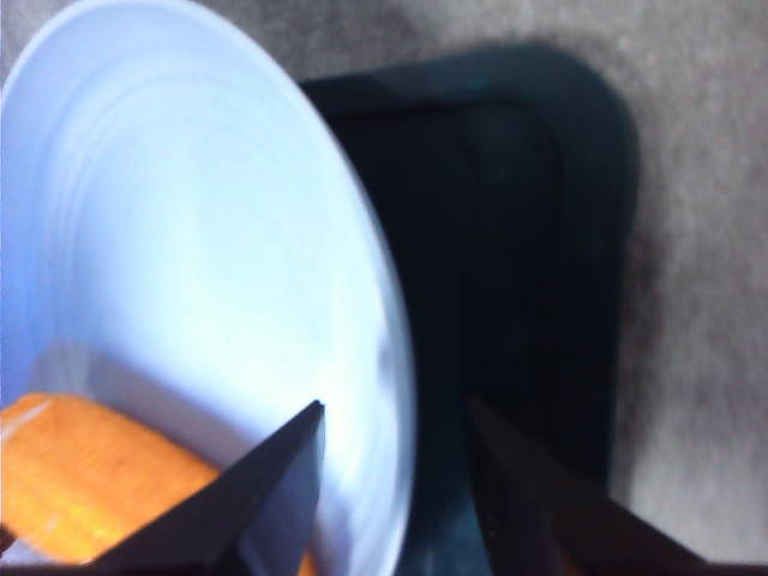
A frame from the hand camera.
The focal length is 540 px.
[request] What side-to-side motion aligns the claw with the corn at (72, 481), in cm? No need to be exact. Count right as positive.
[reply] -10
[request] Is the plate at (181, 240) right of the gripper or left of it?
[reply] left
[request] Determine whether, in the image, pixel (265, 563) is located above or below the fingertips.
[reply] below
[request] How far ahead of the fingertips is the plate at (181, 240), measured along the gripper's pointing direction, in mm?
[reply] 60
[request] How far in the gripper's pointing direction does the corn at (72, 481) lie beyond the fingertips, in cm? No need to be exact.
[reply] 3
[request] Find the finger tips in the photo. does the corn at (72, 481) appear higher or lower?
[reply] lower
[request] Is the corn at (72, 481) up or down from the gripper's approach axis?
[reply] down
